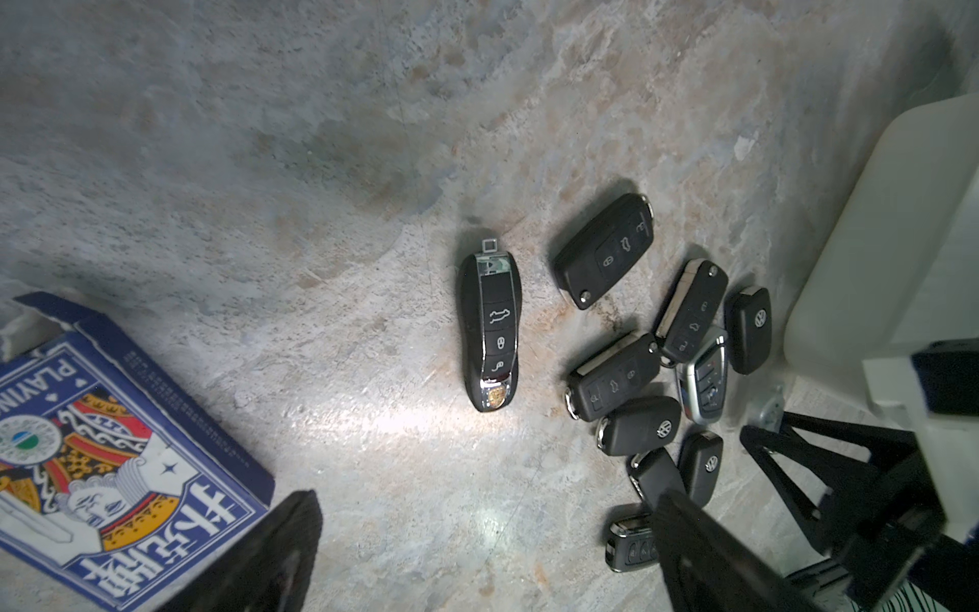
What distance is the long glossy key at (701,285) from the camera at? I need it in cm. Roughly is fine.
22

how far till the fingertips are even with the chrome-trimmed car key at (491,296)
I need it in cm. Roughly is fine.
8

left shift needed to align gripper with the slim black key at (613,240)?
No.

